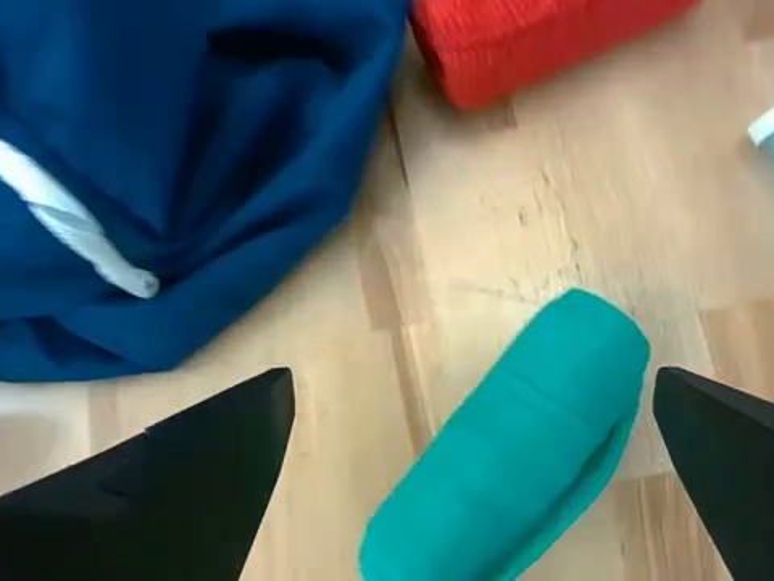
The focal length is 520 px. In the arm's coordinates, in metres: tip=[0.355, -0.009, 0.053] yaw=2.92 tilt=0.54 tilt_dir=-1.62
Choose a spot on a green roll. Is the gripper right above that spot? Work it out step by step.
Green roll: at (513, 470)
Where the gripper would land: (480, 389)
Error right in the image ~ 0.008 m
Error up in the image ~ -0.022 m
Image right, in the arm's axes = (cos(yaw), sin(yaw)) = (cos(2.92), sin(2.92)) = (-0.976, 0.220)
Image up, in the arm's axes = (-sin(yaw), cos(yaw)) = (-0.220, -0.976)
Move = error right * image right + error up * image up = 0.008 * (-0.976, 0.220) + (-0.022) * (-0.220, -0.976) = (-0.003, 0.023) m
Goal = tip + move = (0.355, -0.009) + (-0.003, 0.023) = (0.352, 0.014) m
Length of the move = sqrt((-0.003)**2 + 0.023**2) = 0.023 m
Lined up (within 0.02 m)? 0.023 >= 0.02, so no
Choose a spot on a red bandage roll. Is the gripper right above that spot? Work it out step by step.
Red bandage roll: at (495, 42)
Where the gripper would land: (480, 389)
Error right in the image ~ 0.006 m
Error up in the image ~ 0.108 m
Image right, in the arm's axes = (cos(yaw), sin(yaw)) = (cos(2.92), sin(2.92)) = (-0.976, 0.220)
Image up, in the arm's axes = (-sin(yaw), cos(yaw)) = (-0.220, -0.976)
Move = error right * image right + error up * image up = 0.006 * (-0.976, 0.220) + 0.108 * (-0.220, -0.976) = (-0.030, -0.104) m
Goal = tip + move = (0.355, -0.009) + (-0.030, -0.104) = (0.325, -0.113) m
Length of the move = sqrt((-0.030)**2 + (-0.104)**2) = 0.108 m
Lined up (within 0.02 m)? 0.108 >= 0.02, so no
